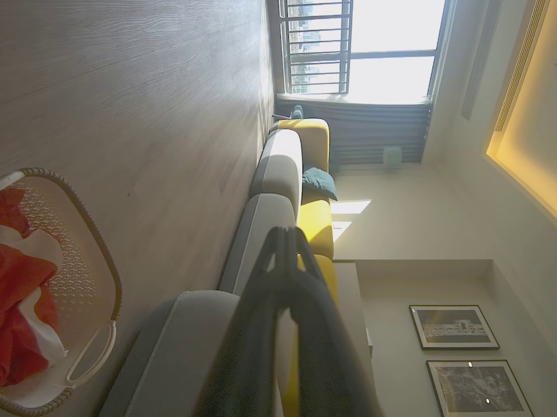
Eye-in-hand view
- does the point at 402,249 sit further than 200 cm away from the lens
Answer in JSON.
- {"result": true}
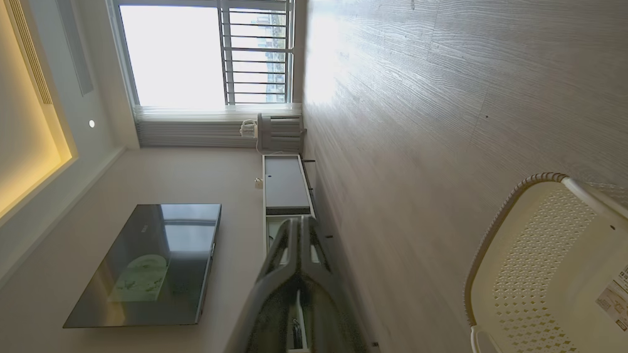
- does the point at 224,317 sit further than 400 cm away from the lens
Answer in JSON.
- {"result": false}
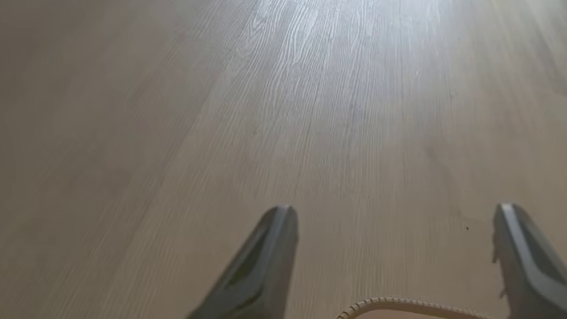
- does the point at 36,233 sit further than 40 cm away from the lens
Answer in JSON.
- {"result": true}
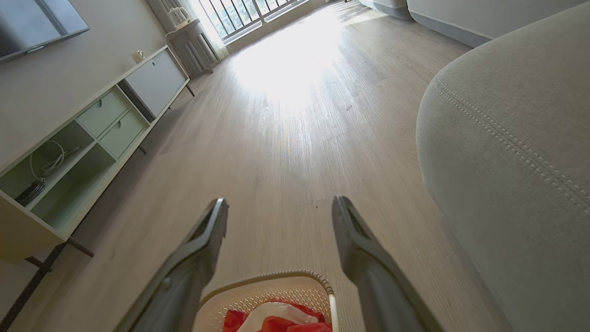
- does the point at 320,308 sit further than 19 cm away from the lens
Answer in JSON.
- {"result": true}
